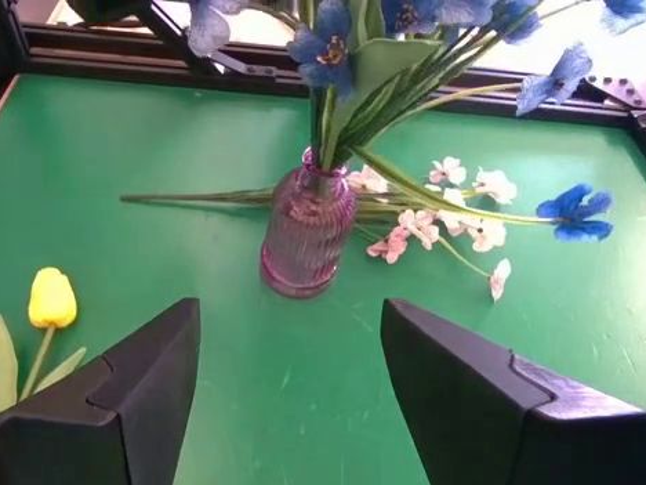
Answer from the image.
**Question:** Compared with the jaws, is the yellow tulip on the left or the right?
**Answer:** Left, judging by the image.

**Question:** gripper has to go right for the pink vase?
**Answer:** Yes.

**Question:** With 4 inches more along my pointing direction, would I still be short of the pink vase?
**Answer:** Yes.

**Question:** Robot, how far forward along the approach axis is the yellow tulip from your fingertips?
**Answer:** It's 7.4 inches.

